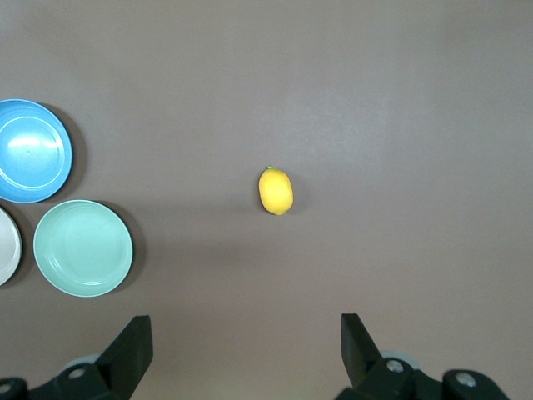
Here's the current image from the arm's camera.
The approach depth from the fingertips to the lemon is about 42.5 centimeters.
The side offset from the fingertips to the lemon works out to 2.7 centimeters right.
